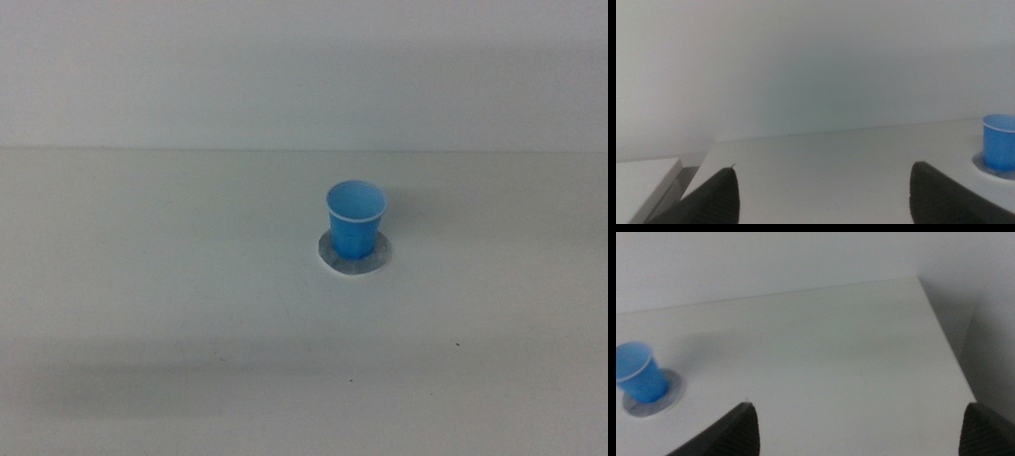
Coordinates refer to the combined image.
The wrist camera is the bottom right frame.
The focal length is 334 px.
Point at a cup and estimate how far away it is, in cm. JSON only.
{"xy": [635, 372], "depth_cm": 46.2}
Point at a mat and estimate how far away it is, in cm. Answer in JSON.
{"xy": [673, 390], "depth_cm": 52.4}
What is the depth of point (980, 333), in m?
0.741
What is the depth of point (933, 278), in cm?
69.1
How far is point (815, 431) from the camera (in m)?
0.464
